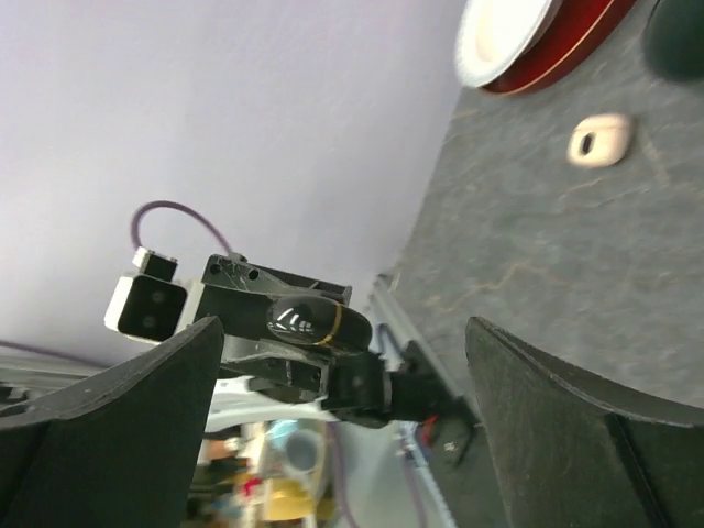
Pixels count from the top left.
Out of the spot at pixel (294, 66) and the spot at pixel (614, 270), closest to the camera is the spot at pixel (614, 270).
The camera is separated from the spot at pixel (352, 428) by 82.2cm.
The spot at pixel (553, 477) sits 8.6cm from the camera.
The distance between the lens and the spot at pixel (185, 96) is 65.0cm.
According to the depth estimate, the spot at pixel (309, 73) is 67.8cm from the camera.
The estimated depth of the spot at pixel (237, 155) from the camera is 70.2cm.
